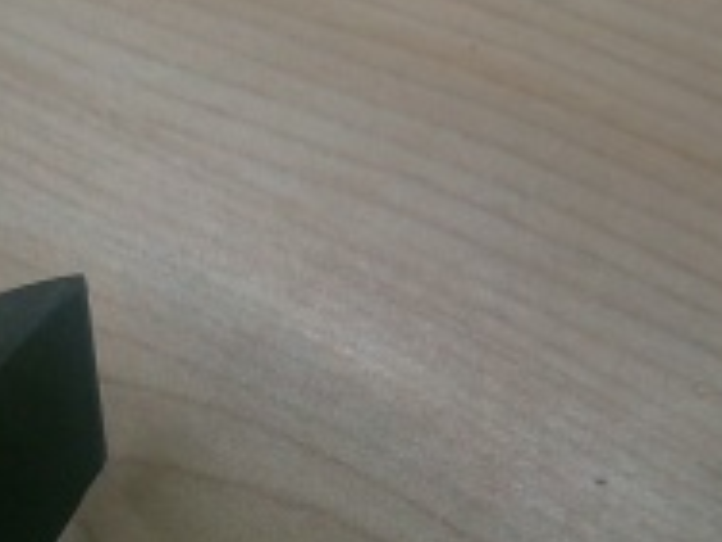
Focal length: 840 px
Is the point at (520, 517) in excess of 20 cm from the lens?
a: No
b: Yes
a: No
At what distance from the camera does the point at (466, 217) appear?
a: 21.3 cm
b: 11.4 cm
b: 11.4 cm
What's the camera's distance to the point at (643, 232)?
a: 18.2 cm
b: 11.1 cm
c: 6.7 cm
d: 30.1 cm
b: 11.1 cm
